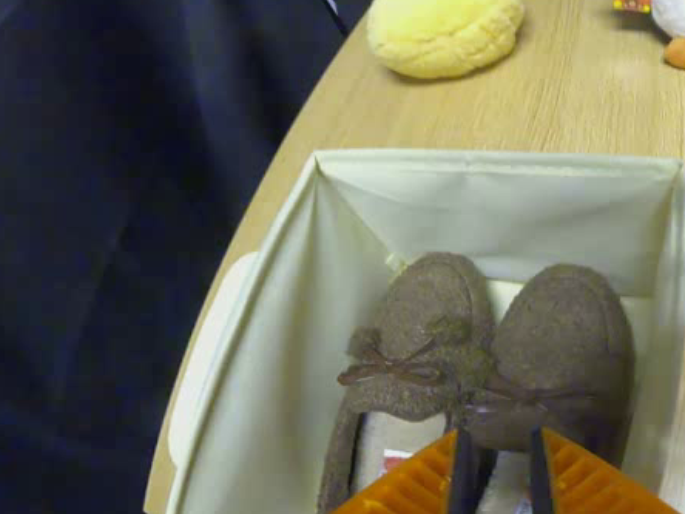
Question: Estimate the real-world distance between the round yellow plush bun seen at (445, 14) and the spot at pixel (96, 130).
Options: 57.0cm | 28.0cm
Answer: 57.0cm

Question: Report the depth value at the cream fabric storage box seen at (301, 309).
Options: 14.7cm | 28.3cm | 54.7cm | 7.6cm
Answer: 28.3cm

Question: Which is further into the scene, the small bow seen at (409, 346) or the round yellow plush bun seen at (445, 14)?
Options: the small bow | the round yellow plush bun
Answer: the round yellow plush bun

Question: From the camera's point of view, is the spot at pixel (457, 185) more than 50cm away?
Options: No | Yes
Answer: No

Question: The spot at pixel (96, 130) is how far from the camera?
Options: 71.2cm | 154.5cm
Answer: 71.2cm

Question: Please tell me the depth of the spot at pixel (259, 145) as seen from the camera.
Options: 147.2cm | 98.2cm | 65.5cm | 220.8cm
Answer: 98.2cm

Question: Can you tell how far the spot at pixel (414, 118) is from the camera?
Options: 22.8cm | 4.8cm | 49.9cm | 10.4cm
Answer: 49.9cm

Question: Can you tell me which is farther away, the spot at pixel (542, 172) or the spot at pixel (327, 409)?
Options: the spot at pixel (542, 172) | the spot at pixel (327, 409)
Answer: the spot at pixel (327, 409)

